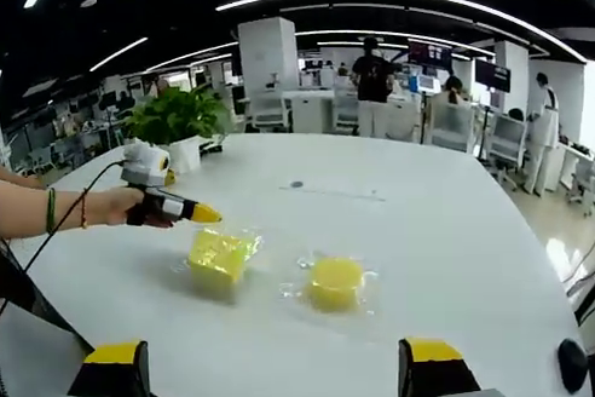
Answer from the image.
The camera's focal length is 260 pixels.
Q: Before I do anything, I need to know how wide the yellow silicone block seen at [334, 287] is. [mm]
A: About 78 millimeters, judging by the image.
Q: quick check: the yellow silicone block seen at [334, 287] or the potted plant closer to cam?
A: Closer: the yellow silicone block
